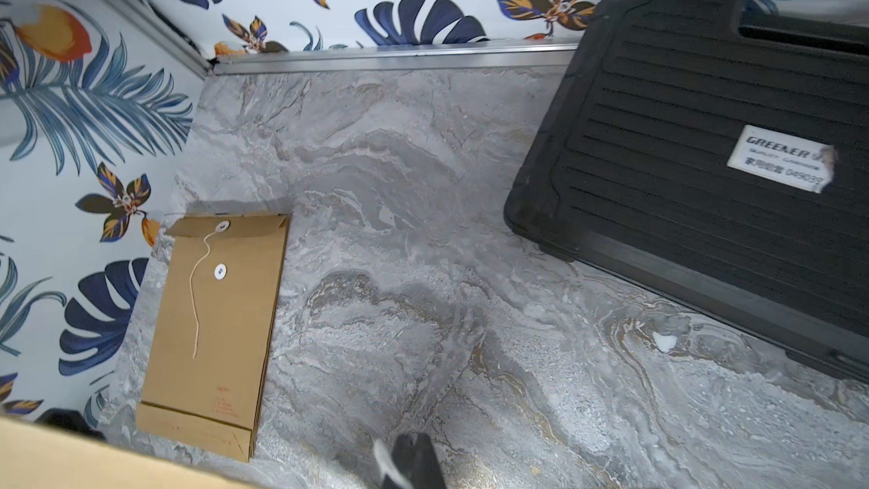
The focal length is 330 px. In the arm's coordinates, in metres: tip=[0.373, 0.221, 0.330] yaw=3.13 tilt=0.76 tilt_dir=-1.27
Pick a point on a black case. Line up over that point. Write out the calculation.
Black case: at (724, 182)
Going straight down, the gripper lands at: (491, 381)
Offset right in the image ~ 0.222 m
Offset up in the image ~ 0.172 m
Image right, in the arm's axes = (cos(yaw), sin(yaw)) = (cos(3.13), sin(3.13)) = (-1.000, 0.012)
Image up, in the arm's axes = (-sin(yaw), cos(yaw)) = (-0.012, -1.000)
Move = offset right * image right + offset up * image up = 0.222 * (-1.000, 0.012) + 0.172 * (-0.012, -1.000) = (-0.224, -0.169) m
New position = tip + move = (0.373, 0.221) + (-0.224, -0.169) = (0.149, 0.052) m
Length of the move = sqrt((-0.224)**2 + (-0.169)**2) = 0.281 m
Lined up before the move (within 0.02 m)? 0.281 >= 0.02, so no
